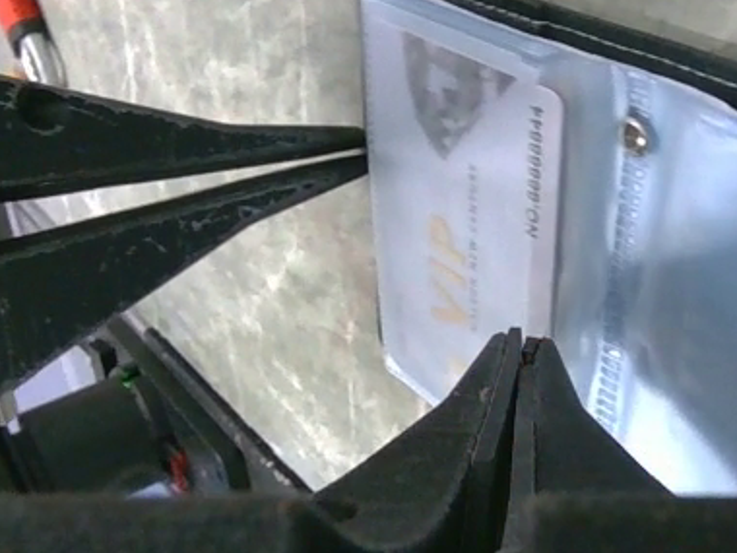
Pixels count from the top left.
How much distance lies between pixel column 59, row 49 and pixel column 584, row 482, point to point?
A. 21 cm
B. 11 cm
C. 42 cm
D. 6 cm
C
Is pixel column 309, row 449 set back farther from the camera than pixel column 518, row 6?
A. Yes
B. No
A
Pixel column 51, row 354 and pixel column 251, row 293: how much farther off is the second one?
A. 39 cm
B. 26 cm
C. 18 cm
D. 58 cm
C
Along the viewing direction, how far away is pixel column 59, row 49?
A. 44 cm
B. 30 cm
A
